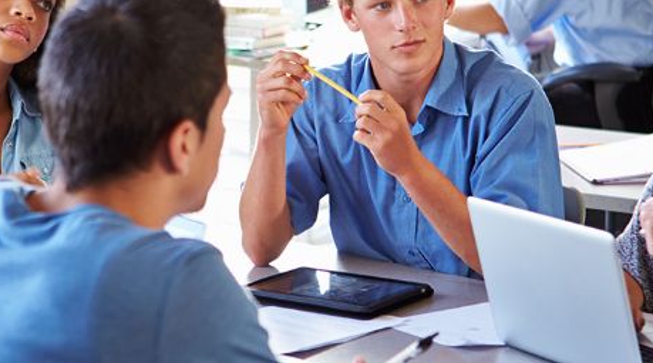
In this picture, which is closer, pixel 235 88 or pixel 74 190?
pixel 74 190

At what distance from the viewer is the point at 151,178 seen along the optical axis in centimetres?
148

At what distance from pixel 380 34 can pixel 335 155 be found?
25 cm

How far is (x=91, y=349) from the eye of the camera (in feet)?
4.43

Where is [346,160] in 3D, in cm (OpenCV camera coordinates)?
(4, -4, 278)

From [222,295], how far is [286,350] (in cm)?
73

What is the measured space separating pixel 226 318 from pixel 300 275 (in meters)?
1.11

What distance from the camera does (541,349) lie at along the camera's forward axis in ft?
6.82

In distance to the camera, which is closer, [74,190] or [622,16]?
[74,190]

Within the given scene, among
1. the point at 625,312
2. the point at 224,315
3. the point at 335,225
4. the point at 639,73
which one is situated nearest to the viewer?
the point at 224,315

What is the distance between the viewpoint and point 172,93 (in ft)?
4.74

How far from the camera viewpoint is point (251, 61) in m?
4.66

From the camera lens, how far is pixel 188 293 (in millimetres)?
1375

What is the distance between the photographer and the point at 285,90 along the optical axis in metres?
2.57

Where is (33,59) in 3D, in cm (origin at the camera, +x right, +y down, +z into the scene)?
(-58, -24, 297)

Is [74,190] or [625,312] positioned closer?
[74,190]

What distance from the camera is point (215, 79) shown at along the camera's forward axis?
1.49 metres

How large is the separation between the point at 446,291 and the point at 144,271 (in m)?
1.16

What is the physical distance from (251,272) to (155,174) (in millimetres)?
1103

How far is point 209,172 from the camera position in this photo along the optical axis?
5.07 feet

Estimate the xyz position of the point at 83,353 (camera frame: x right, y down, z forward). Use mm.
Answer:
(-218, 154, 1350)

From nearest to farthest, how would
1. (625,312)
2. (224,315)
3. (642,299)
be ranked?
(224,315) → (625,312) → (642,299)

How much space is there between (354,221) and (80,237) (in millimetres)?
1430
